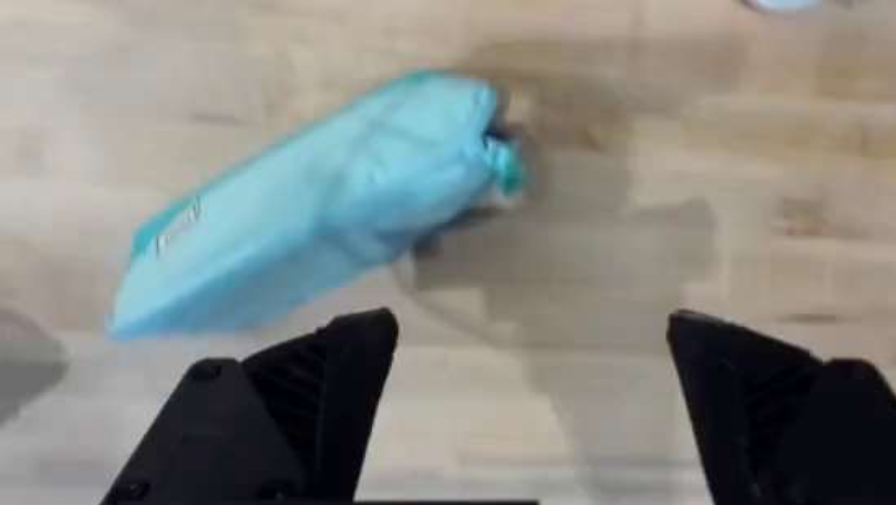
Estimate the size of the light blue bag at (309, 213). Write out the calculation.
Real size: about 21.1 cm
Endpoints: (109, 319), (494, 117)
Size in the image = sqrt((494 - 109)^2 + (319 - 117)^2) = 435 px
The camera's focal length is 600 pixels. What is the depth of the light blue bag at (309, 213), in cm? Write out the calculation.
Distance from the camera = focal length * real size / size in the image = 600 * 21.1 / 435 = 29.1 cm
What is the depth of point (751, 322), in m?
0.42
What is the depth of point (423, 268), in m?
0.39
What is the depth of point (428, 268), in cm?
38.6
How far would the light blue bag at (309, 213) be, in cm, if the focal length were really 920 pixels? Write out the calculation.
Distance from the camera = focal length * real size / size in the image = 920 * 21.1 / 435 = 44.6 cm
